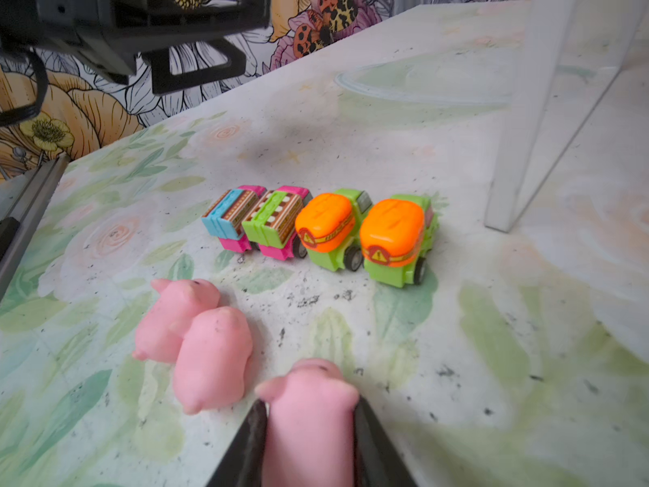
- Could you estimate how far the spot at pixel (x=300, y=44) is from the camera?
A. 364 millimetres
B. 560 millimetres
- B.
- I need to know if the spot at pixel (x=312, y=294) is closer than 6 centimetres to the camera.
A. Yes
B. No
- B.
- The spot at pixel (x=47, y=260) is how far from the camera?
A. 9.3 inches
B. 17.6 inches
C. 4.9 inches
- A.
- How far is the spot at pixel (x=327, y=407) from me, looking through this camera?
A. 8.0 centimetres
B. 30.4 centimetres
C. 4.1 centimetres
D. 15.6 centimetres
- A.
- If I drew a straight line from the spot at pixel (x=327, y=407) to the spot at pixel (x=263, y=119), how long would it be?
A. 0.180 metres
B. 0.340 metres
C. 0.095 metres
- B.
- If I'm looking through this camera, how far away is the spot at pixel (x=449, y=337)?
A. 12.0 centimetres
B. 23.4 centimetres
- A.
